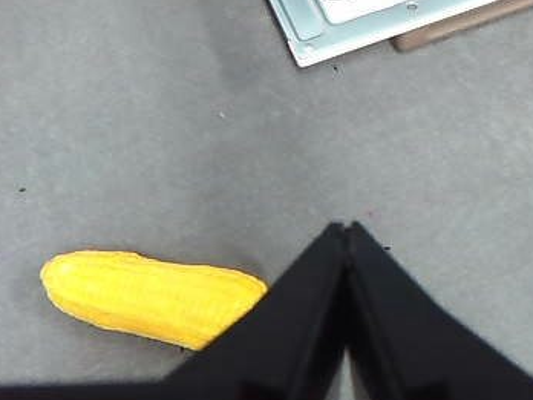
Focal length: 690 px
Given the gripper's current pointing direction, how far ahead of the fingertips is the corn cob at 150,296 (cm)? 20.7 centimeters
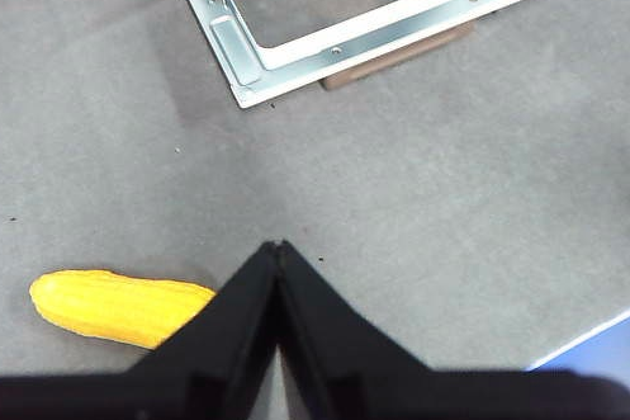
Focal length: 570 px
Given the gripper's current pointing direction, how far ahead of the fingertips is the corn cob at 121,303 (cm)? 20.3 centimeters
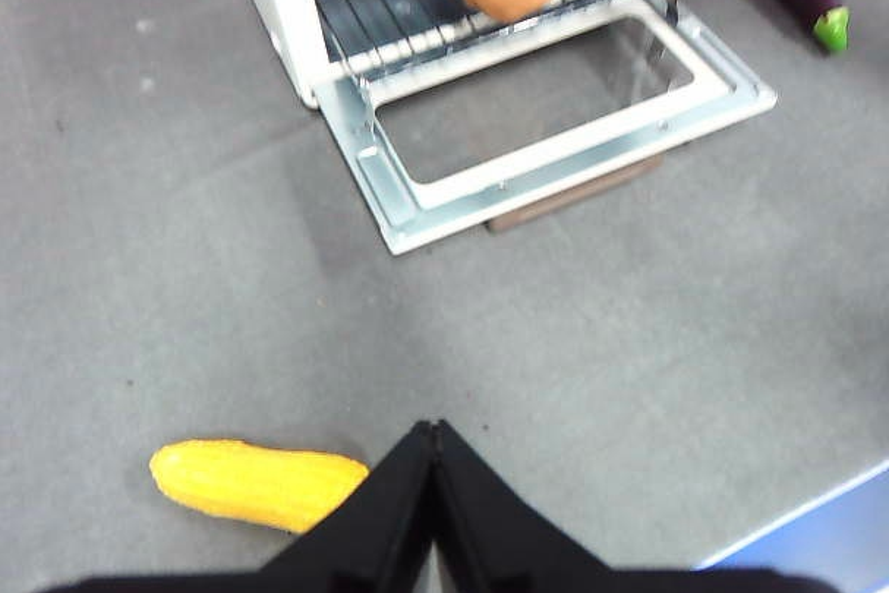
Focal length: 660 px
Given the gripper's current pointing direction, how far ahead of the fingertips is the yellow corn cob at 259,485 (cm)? 20.3 centimeters
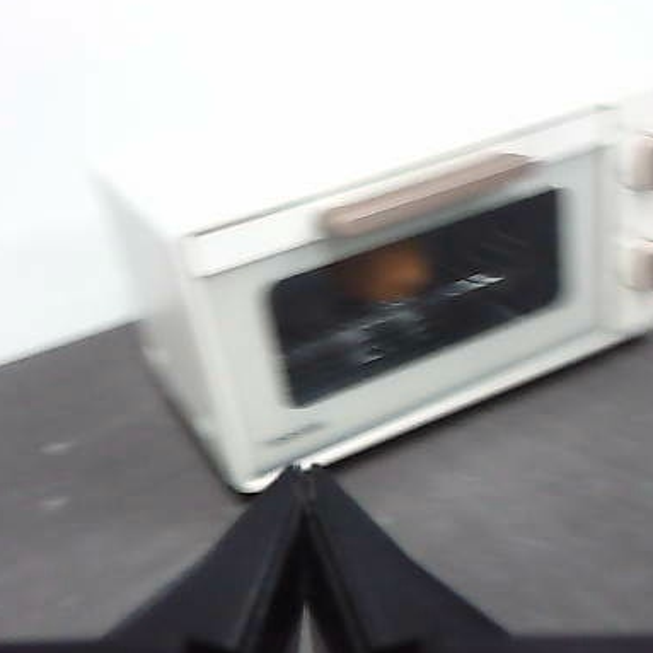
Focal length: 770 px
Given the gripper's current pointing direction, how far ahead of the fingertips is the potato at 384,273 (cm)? 33.9 centimeters
